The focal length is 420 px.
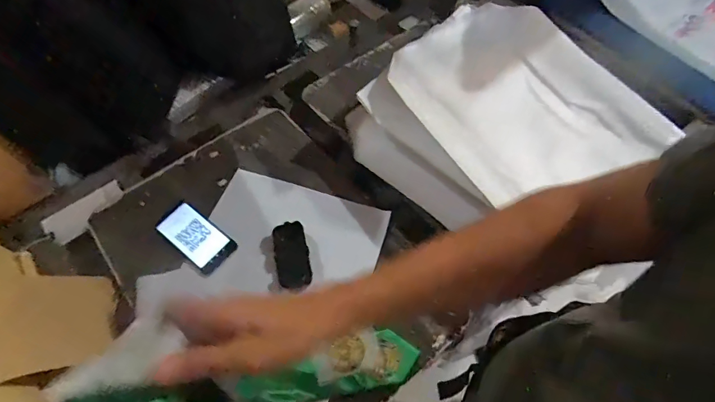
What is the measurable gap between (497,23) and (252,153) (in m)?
0.49

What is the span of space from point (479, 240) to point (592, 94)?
0.44m

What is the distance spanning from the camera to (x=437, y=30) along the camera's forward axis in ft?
2.36

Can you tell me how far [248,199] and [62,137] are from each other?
1.111 feet

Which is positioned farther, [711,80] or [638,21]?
[638,21]

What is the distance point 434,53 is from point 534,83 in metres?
0.17

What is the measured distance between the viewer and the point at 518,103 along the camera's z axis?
64.8 cm

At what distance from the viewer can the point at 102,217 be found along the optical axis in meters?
0.71

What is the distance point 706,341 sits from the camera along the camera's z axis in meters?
0.34

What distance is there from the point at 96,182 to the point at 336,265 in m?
0.48

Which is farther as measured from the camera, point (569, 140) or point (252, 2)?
point (252, 2)

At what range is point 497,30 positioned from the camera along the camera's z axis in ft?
2.32

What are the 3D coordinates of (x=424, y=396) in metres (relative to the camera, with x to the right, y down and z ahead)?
(0.094, 0.275, 0.587)

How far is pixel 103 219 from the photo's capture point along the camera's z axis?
0.71 meters

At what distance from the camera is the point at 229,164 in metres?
0.78

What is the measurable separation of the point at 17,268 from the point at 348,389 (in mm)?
539

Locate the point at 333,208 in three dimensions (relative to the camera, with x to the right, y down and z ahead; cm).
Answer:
(-4.1, 1.2, 71.5)

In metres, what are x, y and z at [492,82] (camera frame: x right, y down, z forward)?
(0.215, -0.190, 0.667)

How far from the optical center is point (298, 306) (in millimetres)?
322

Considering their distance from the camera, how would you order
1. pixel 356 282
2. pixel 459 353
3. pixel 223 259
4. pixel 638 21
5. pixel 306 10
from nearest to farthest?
pixel 356 282, pixel 459 353, pixel 223 259, pixel 638 21, pixel 306 10

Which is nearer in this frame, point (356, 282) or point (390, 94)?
point (356, 282)

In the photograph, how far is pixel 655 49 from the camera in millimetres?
718

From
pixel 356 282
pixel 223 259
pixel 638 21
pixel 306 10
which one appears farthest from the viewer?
pixel 306 10
